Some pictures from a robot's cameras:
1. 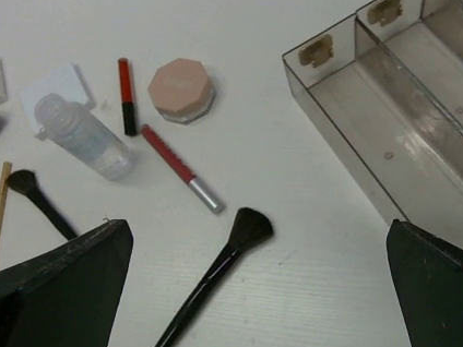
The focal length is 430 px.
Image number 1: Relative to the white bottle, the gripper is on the right.
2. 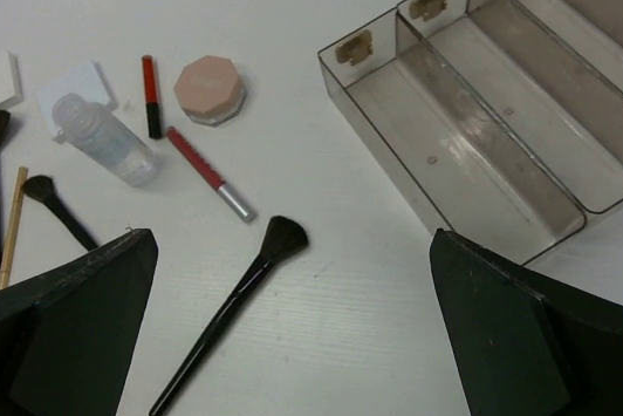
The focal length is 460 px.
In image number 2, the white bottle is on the left.
